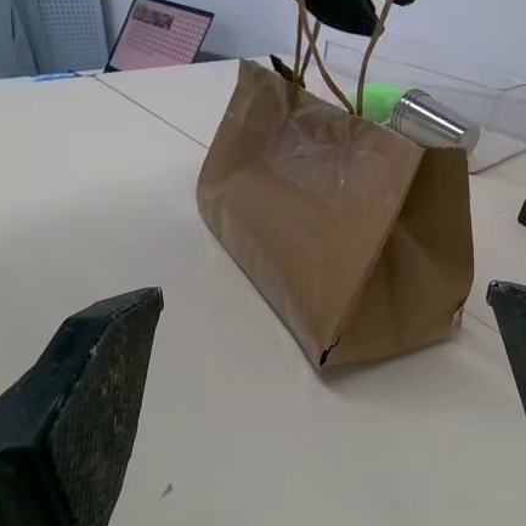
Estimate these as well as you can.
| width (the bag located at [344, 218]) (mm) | 124 |
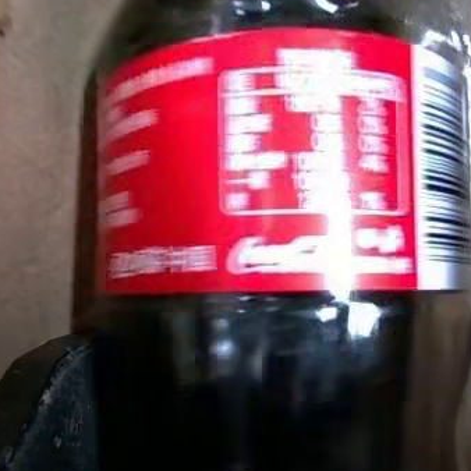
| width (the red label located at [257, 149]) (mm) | 34 |
